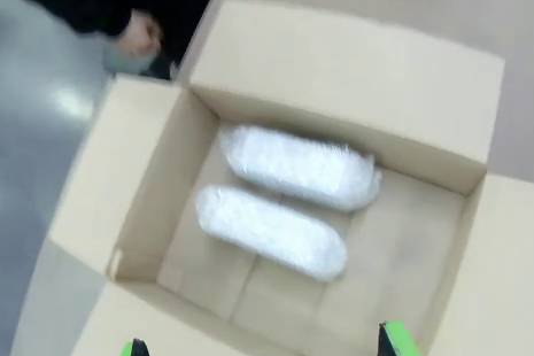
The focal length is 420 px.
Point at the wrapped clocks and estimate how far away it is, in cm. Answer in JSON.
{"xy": [270, 231], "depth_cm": 43.9}
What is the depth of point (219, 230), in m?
0.457
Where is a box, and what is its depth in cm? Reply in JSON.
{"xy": [354, 70], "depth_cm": 40.4}
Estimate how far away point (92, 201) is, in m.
0.501
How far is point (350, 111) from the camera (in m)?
0.401
